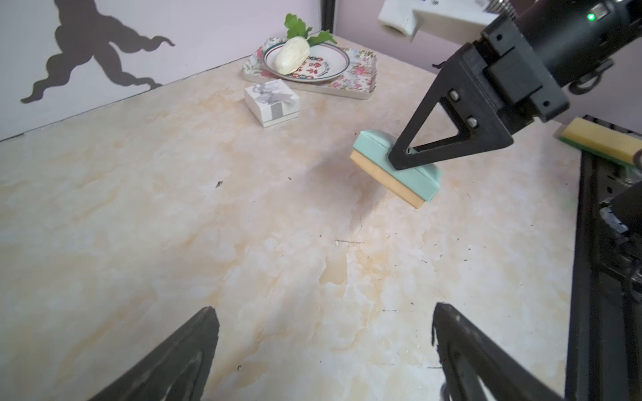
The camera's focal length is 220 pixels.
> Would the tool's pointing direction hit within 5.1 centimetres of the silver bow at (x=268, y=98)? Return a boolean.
False
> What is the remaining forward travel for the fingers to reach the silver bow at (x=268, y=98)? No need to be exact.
34 centimetres
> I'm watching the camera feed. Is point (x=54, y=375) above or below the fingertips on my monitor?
Below
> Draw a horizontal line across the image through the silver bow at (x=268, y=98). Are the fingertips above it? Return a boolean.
False
